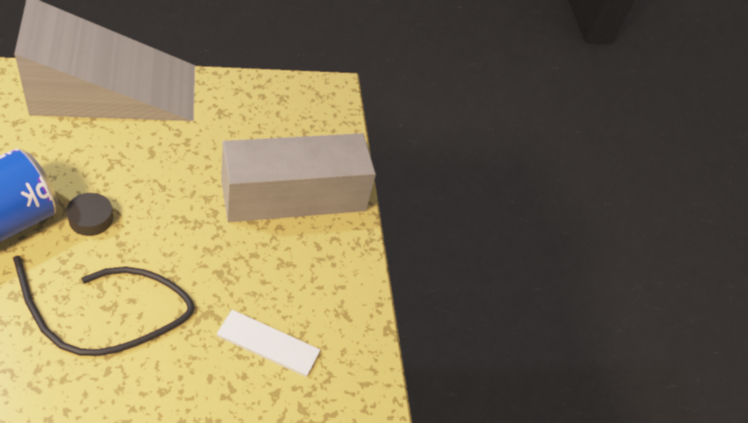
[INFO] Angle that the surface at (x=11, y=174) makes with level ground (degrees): 13
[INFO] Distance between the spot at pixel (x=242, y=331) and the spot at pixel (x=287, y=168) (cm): 12
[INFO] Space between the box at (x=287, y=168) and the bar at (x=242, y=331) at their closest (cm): 8
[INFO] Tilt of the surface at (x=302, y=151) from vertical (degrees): 90
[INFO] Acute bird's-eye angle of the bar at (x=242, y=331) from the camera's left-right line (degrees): 22
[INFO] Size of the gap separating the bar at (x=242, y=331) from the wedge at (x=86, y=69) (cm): 19
